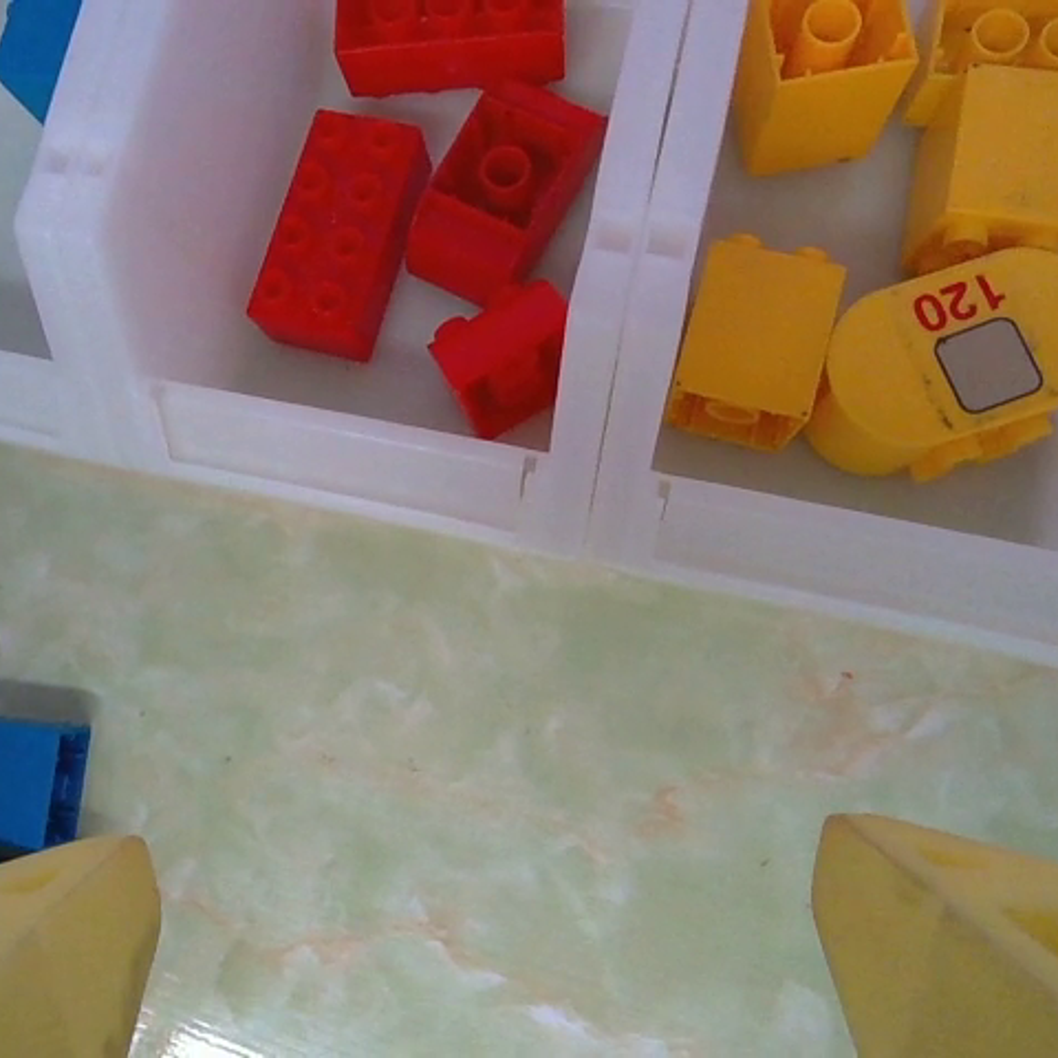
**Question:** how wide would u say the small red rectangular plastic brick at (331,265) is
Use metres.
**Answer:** 0.034 m

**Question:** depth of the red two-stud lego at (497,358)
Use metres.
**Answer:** 0.197 m

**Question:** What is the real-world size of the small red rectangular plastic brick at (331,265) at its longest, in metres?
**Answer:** 0.066 m

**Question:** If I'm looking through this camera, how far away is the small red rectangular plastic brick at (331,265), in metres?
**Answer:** 0.229 m

